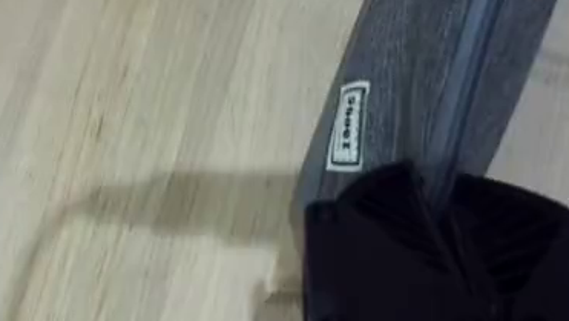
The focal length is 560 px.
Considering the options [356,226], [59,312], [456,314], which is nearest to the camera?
[456,314]

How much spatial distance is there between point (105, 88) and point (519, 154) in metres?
0.21

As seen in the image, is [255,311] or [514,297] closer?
[514,297]

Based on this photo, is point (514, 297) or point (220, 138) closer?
point (514, 297)

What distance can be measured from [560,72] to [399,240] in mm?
190

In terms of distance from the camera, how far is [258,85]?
10.94 inches

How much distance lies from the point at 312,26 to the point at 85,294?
0.17 metres

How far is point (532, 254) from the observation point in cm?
13.1

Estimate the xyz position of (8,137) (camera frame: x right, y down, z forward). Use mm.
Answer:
(-134, -11, 275)

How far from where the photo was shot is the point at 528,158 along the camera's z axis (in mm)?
273

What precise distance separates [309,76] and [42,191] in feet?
0.46

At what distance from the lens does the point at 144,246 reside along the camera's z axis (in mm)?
267

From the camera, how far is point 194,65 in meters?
0.28

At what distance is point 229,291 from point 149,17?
5.56 inches

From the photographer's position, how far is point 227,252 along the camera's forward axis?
267 mm

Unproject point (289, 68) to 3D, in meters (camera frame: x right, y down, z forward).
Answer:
(0.002, -0.046, 0.279)

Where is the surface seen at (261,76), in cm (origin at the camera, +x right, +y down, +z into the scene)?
(-1.1, -4.2, 27.9)

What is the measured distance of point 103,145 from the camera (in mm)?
274

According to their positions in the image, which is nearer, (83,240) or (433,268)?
(433,268)

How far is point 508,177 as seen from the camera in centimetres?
27.2

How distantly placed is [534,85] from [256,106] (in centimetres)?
14.0

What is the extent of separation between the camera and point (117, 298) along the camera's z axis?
264 mm

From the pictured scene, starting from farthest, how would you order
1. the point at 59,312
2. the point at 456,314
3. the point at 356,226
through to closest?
1. the point at 59,312
2. the point at 356,226
3. the point at 456,314
